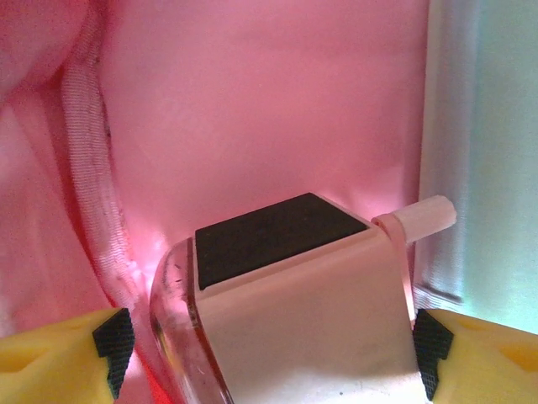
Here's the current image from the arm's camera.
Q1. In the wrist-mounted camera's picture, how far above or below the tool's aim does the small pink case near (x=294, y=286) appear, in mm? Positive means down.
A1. -17

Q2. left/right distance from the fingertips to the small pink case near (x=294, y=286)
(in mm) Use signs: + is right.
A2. 5

